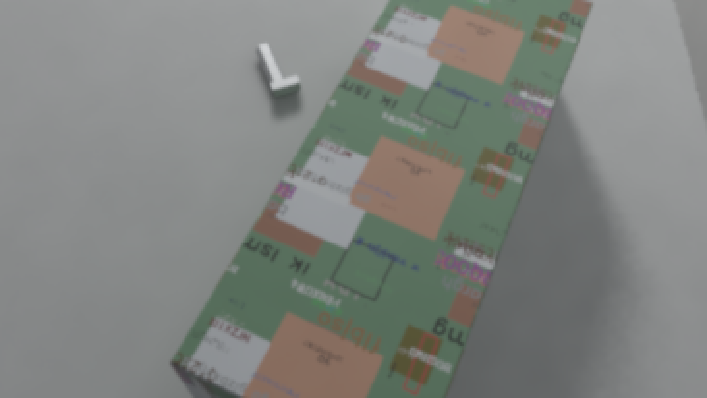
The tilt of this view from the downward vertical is 28°.
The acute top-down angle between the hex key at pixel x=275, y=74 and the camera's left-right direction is 68°.
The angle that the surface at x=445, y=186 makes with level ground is 0°.
